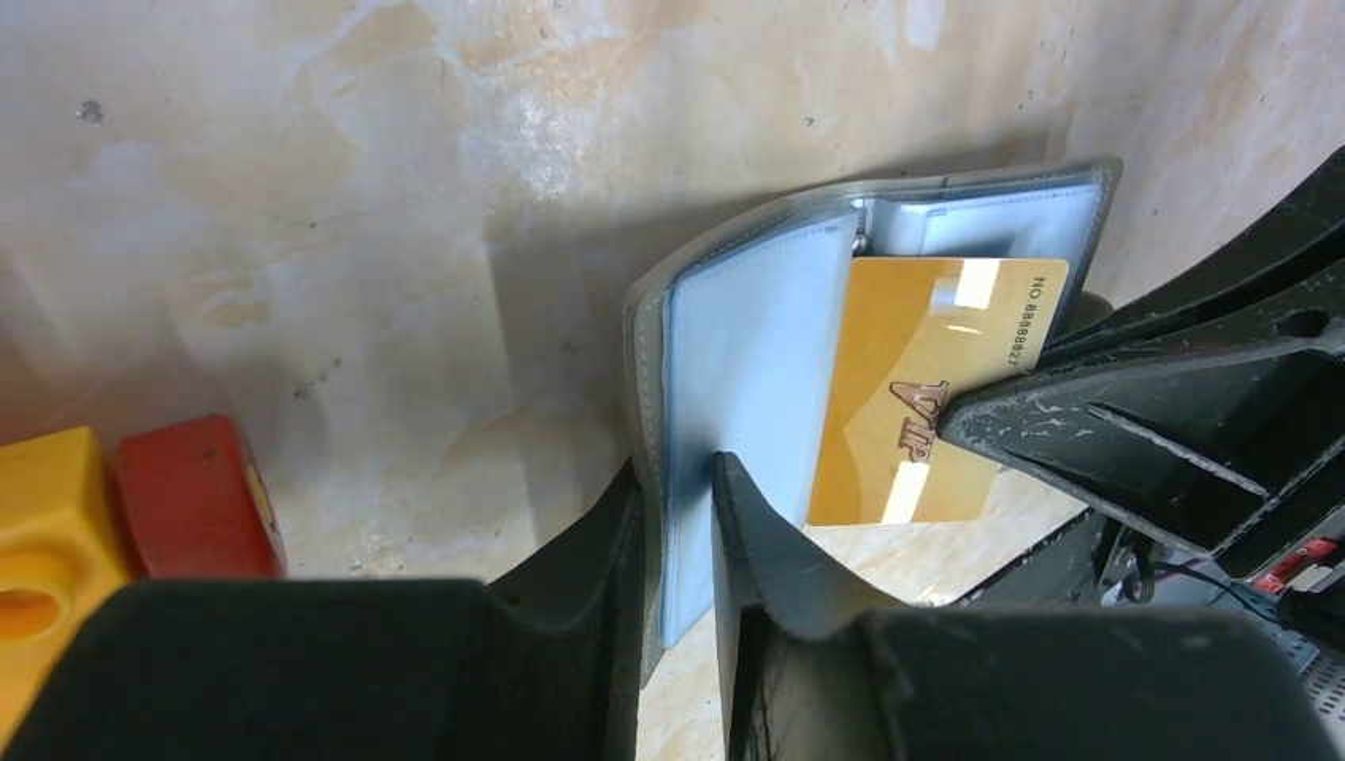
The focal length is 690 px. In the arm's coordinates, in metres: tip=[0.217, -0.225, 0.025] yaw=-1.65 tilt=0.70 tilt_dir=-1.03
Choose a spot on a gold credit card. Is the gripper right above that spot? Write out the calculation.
Gold credit card: pixel (946, 324)
Going straight down, the gripper lands at: (652, 441)
Offset right in the image ≈ 0.072 m
Offset up in the image ≈ 0.022 m
Image right, in the arm's axes = (cos(yaw), sin(yaw)) = (cos(-1.65), sin(-1.65)) = (-0.079, -0.997)
Image up, in the arm's axes = (-sin(yaw), cos(yaw)) = (0.997, -0.079)
Move = offset right × image right + offset up × image up = 0.072 × (-0.079, -0.997) + 0.022 × (0.997, -0.079) = (0.016, -0.074) m
Target = tip + move = (0.217, -0.225) + (0.016, -0.074) = (0.233, -0.299) m
Length of the move = √(0.016² + (-0.074)²) = 0.076 m
Lined up (within 0.02 m)? 0.076 ≥ 0.02, so no
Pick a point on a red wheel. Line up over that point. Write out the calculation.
Red wheel: pixel (203, 531)
Going straight down, the gripper lands at: (652, 441)
Offset right in the image ≈ -0.082 m
Offset up in the image ≈ 0.030 m, ignoring height (the point only appears below the landing spot because of the viewpoint)
Image right, in the arm's axes = (cos(yaw), sin(yaw)) = (cos(-1.65), sin(-1.65)) = (-0.079, -0.997)
Image up, in the arm's axes = (-sin(yaw), cos(yaw)) = (0.997, -0.079)
Move = offset right × image right + offset up × image up = -0.082 × (-0.079, -0.997) + 0.030 × (0.997, -0.079) = (0.036, 0.079) m
Target = tip + move = (0.217, -0.225) + (0.036, 0.079) = (0.253, -0.146) m
Length of the move = √(0.036² + 0.079²) = 0.087 m
Lined up before moving (within 0.02 m)? 0.087 ≥ 0.02, so no
